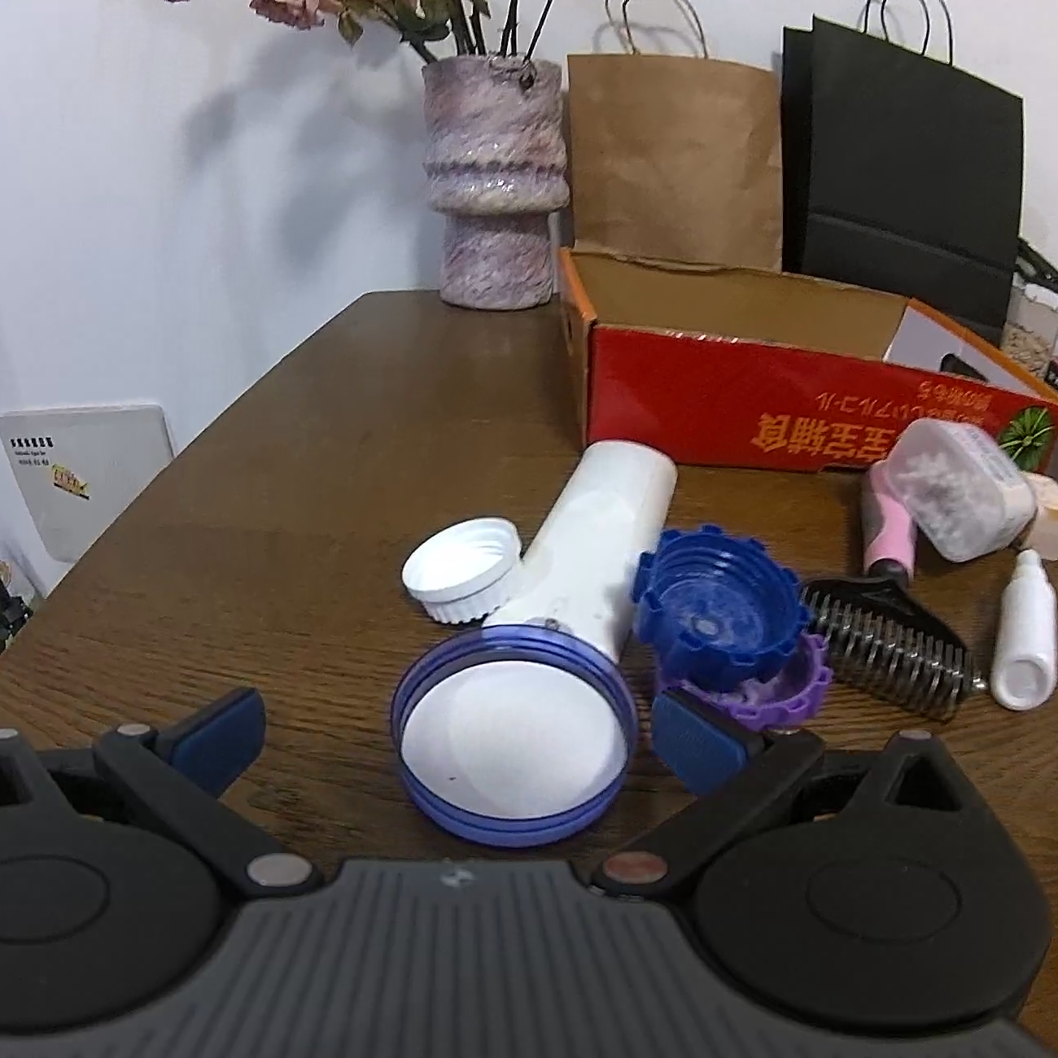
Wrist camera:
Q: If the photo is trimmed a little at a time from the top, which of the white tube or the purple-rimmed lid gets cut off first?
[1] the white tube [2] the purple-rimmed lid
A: 1
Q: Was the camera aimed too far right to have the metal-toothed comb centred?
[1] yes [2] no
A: 2
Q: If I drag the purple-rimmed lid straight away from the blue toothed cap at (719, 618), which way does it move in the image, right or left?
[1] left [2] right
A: 1
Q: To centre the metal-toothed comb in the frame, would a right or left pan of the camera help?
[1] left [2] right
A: 2
